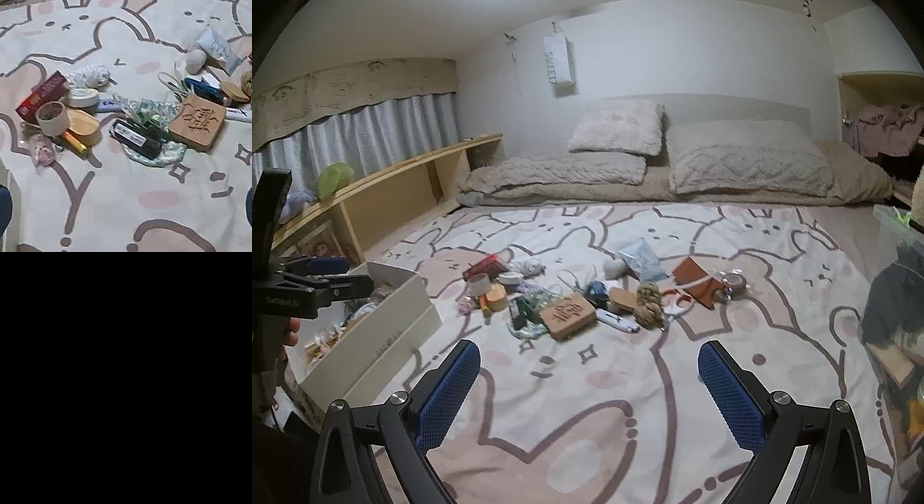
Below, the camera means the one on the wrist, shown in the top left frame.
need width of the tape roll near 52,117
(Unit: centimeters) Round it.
roughly 4 cm

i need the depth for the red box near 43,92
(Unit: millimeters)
roughly 395 mm

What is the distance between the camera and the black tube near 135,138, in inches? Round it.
roughly 15 in

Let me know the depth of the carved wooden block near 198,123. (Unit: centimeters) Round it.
roughly 38 cm

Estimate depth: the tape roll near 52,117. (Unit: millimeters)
roughly 392 mm

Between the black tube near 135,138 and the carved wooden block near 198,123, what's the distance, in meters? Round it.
roughly 0.09 m

